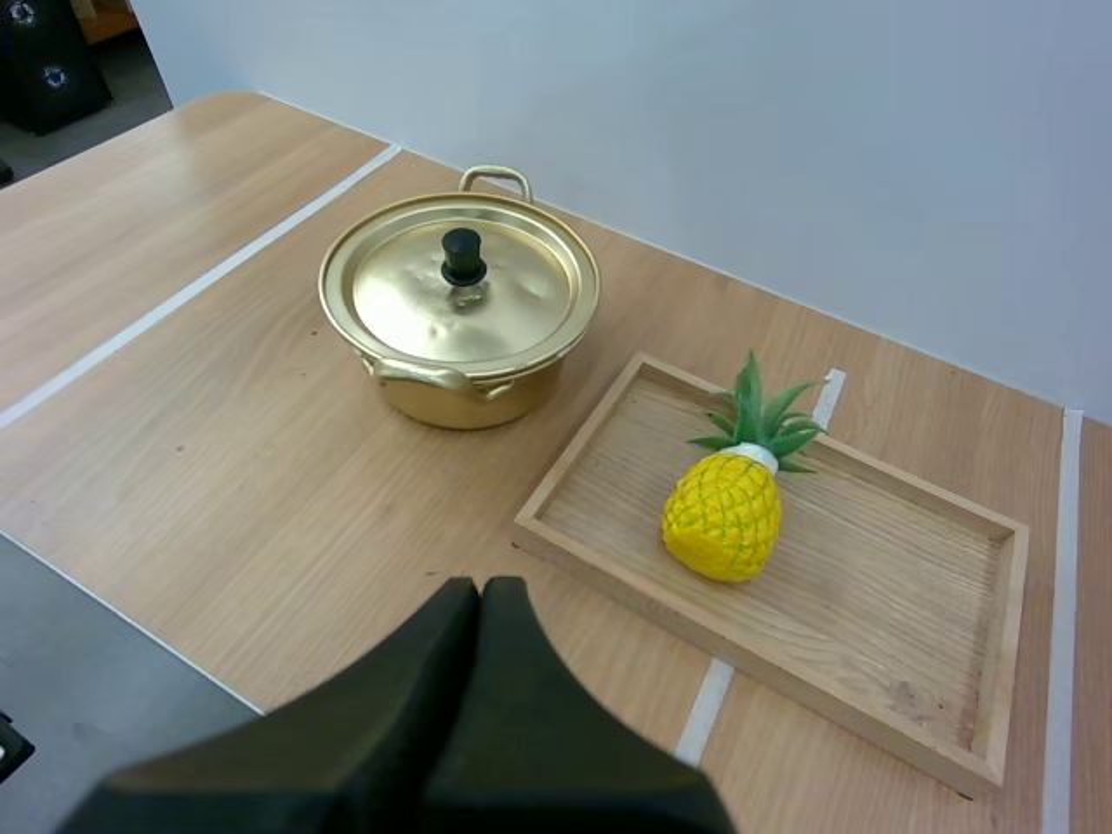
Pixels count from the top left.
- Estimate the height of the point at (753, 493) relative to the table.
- 0.066 m
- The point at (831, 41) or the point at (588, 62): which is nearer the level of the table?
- The point at (588, 62)
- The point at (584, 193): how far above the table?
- 0.023 m
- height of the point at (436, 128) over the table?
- 0.033 m
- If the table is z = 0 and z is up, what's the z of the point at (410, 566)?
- 0.000 m
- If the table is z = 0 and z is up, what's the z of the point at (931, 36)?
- 0.204 m
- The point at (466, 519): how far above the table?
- 0.000 m
